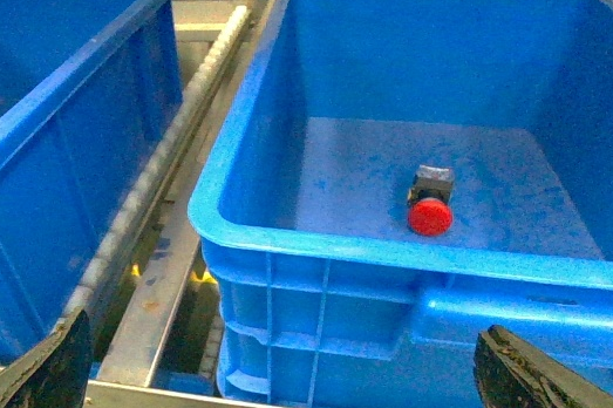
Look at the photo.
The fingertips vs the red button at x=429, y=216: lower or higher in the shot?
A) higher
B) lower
B
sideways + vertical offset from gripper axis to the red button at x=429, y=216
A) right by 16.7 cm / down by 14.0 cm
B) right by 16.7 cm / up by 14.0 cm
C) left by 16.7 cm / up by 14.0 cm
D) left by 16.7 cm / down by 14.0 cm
A
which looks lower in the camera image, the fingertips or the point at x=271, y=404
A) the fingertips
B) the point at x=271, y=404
B
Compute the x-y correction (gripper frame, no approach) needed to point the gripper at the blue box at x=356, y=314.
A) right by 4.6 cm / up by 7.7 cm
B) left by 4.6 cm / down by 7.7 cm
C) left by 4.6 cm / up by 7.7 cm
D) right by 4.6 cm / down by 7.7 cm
D
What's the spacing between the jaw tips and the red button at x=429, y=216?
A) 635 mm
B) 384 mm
B
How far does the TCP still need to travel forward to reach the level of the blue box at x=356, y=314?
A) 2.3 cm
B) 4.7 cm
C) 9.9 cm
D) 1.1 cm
C
